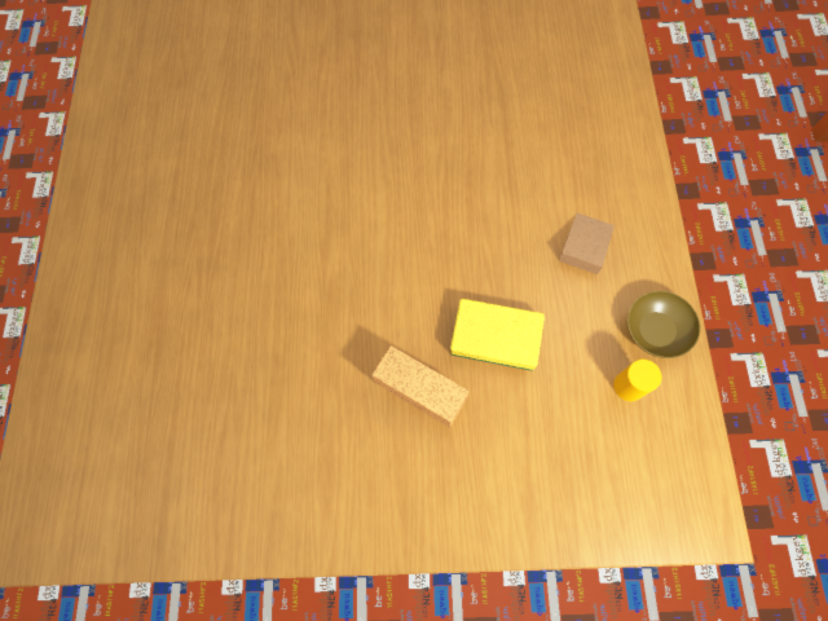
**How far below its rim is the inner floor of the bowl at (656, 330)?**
0.8 inches

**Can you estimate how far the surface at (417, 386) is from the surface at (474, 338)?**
3.9 inches

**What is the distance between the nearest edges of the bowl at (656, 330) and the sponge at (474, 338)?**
4.1 inches

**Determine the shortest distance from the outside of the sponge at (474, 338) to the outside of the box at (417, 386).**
1.5 inches

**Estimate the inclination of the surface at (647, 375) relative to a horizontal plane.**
0 degrees

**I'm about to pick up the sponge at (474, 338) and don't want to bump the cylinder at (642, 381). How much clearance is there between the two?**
3.9 inches

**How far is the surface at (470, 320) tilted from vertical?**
90 degrees

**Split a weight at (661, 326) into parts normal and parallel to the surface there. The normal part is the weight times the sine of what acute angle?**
90 degrees

